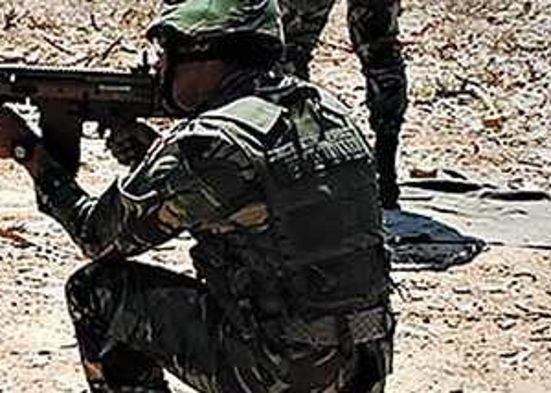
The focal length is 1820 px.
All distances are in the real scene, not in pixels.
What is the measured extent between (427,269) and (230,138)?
2.91 meters

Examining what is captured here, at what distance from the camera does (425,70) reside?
10652mm

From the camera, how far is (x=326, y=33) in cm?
1161

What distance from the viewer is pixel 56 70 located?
179 inches

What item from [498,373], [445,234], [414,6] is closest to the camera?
[498,373]

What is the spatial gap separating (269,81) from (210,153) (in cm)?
28

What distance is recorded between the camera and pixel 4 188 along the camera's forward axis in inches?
303

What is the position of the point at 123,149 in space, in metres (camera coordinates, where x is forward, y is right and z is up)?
(4.61, -0.38, 0.12)

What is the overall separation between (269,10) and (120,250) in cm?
65

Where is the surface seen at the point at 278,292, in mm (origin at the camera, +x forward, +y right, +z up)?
(4075, 6, -217)

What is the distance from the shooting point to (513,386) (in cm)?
562

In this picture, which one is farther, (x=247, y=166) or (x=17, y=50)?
(x=17, y=50)

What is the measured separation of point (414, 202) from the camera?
7669mm

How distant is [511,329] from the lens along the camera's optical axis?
20.2ft

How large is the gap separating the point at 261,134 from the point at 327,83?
614 cm

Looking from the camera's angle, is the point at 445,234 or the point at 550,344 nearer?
the point at 550,344

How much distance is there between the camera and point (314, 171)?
4.06m

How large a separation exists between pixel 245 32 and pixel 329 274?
585 mm

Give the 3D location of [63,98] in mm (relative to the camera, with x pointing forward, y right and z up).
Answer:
(4493, -525, 243)

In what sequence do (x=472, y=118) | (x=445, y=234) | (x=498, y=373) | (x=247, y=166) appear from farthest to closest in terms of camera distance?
(x=472, y=118)
(x=445, y=234)
(x=498, y=373)
(x=247, y=166)

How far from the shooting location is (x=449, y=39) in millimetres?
11571

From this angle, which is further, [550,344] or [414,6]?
[414,6]

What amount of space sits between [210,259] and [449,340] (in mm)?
2028
